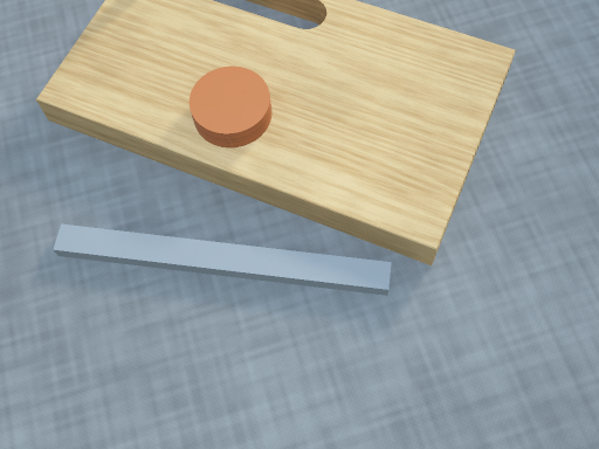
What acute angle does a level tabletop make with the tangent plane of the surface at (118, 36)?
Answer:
0 deg
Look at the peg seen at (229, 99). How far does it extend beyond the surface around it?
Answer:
13mm
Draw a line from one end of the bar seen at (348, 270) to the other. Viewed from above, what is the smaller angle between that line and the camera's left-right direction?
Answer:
8 deg
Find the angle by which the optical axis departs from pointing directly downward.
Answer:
26 deg
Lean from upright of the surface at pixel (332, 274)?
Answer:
90 deg
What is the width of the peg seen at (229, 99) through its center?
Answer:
39mm
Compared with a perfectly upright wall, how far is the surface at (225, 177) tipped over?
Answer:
1 deg
